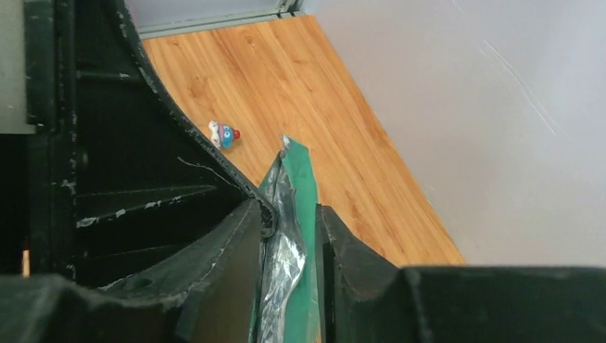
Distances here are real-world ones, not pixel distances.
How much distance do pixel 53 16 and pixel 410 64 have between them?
574 mm

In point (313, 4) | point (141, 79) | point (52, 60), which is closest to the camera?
point (52, 60)

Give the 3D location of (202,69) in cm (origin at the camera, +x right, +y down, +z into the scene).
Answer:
(-15.4, -15.7, 60.6)

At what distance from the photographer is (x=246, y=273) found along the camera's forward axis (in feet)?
0.387

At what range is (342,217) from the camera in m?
0.582

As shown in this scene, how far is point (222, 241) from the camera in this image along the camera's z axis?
0.102 metres

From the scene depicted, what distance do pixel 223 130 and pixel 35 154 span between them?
0.451 metres

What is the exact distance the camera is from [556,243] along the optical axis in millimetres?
497

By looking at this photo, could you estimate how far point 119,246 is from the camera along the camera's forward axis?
0.406 ft

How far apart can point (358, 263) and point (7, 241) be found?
83mm

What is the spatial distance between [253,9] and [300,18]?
0.300ft

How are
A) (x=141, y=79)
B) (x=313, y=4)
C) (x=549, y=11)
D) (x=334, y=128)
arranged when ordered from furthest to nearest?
(x=313, y=4)
(x=334, y=128)
(x=549, y=11)
(x=141, y=79)

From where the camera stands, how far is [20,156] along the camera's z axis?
3.48 inches

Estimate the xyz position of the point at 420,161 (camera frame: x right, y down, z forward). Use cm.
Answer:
(18.9, -1.6, 64.1)

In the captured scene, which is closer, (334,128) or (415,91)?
(415,91)

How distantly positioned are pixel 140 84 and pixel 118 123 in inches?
0.51

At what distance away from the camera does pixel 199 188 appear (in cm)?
13.5

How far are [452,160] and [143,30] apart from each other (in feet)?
1.708

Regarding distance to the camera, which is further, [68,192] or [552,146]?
[552,146]

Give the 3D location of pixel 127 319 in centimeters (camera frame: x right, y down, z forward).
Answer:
(-2.0, 1.7, 4.5)

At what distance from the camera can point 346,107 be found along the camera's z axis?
675mm

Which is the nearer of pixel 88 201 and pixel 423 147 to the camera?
pixel 88 201

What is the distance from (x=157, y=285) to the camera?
7.3cm
